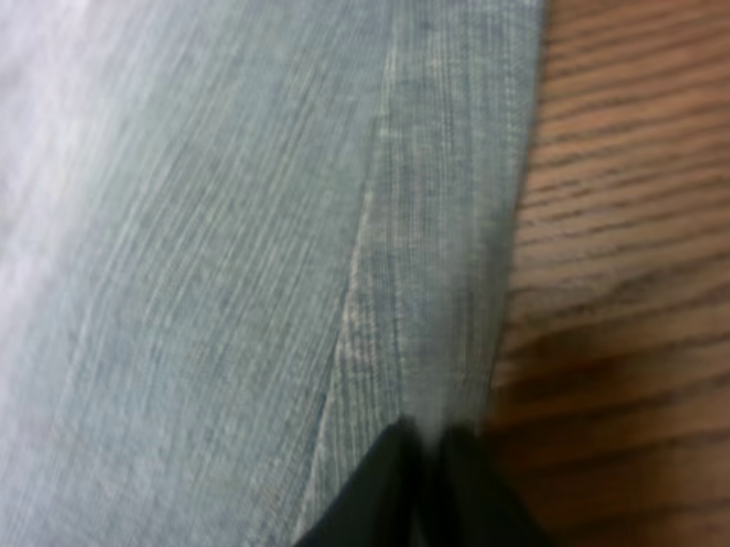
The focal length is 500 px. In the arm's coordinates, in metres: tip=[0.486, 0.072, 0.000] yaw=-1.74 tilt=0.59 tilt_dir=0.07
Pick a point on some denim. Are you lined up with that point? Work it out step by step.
Denim: pixel (172, 228)
Spot straight below the gripper: (429, 446)
Error right in the image ≈ -0.063 m
Error up in the image ≈ 0.048 m
Image right, in the arm's axes = (cos(yaw), sin(yaw)) = (cos(-1.74), sin(-1.74)) = (-0.168, -0.986)
Image up, in the arm's axes = (-sin(yaw), cos(yaw)) = (0.986, -0.168)
Move = error right · image right + error up · image up = -0.063 · (-0.168, -0.986) + 0.048 · (0.986, -0.168) = (0.058, 0.054) m
New position = tip + move = (0.486, 0.072) + (0.058, 0.054) = (0.544, 0.126) m
Distance to move = √(0.058² + 0.054²) = 0.079 m
Lined up (within 0.02 m)? 0.079 ≥ 0.02, so no
